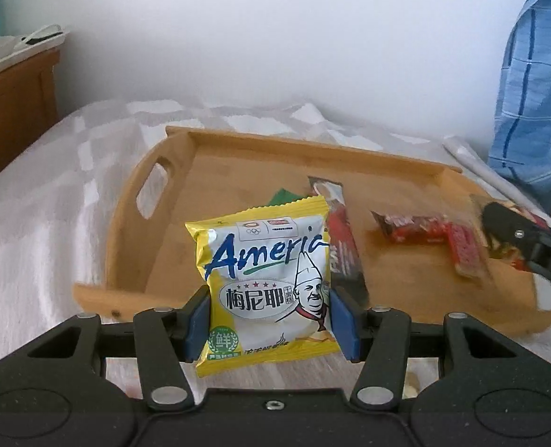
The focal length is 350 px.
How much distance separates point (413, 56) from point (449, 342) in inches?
23.24

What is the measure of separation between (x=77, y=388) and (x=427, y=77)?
2.154 feet

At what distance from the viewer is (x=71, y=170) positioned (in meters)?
0.357

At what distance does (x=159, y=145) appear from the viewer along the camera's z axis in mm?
332

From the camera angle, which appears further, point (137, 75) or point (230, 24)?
point (137, 75)

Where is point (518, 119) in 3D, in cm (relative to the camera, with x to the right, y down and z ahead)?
(42.9, -17.9, 49.2)

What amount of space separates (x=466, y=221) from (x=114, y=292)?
1.038ft

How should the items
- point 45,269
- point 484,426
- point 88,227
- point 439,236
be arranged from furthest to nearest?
point 439,236
point 88,227
point 45,269
point 484,426

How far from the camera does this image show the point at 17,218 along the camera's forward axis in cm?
29.0

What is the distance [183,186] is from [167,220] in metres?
0.055

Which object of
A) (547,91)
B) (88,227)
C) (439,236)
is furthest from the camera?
(547,91)

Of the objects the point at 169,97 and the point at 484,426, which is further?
the point at 169,97

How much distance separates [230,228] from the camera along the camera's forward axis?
0.472ft

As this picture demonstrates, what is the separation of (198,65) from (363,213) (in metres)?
0.418

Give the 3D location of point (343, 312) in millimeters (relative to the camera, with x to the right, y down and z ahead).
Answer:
(23, 30, 116)

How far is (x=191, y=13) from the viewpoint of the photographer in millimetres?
508

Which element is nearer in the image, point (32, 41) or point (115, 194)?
point (115, 194)

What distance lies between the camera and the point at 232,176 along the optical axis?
1.183 ft

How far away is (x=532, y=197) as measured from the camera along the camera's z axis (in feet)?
1.685

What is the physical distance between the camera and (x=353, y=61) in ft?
1.814

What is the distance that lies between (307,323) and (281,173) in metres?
0.254

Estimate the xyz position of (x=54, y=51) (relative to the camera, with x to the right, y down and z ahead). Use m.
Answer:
(-0.384, -0.295, 0.468)

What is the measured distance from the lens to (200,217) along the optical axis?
0.304m
